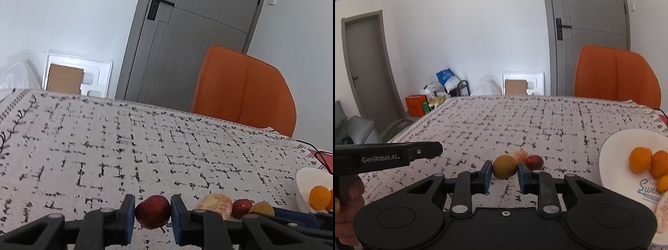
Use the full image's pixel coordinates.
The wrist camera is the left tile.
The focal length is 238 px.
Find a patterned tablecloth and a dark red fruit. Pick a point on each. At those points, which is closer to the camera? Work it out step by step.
Patterned tablecloth: pixel (124, 148), depth ≈ 32.4 cm
Dark red fruit: pixel (152, 208), depth ≈ 12.9 cm
Compare the depths: 12.9 < 32.4
Answer: dark red fruit
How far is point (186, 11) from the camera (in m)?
1.446
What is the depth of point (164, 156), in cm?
33.0
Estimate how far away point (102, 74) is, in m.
1.585
